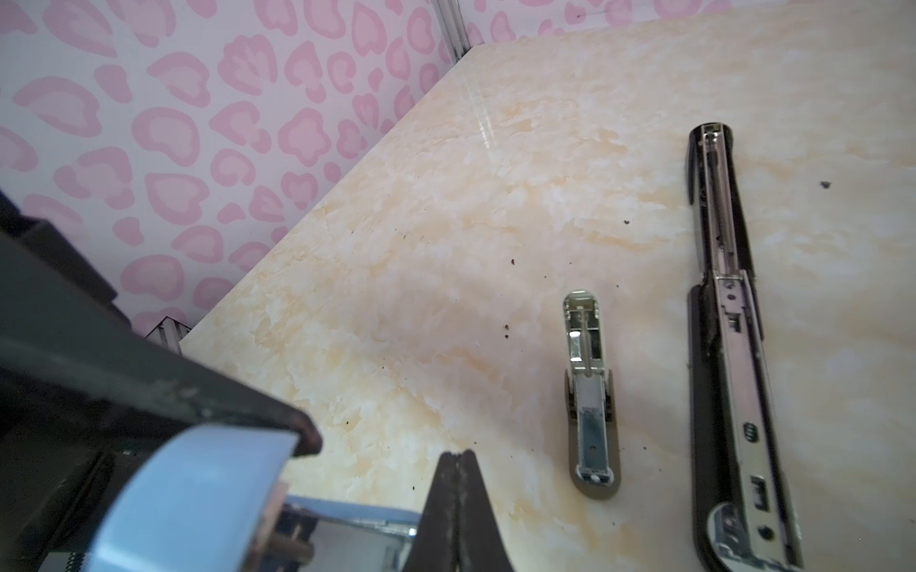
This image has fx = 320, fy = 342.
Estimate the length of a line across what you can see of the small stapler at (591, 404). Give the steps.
Real span ~ 10.7 cm
Edges: (585, 290), (596, 499)
Span in the image = sqrt((596 - 585)**2 + (499 - 290)**2) = 209 px
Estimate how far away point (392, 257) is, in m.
0.37
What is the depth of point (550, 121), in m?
0.40
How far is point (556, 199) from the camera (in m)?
0.32
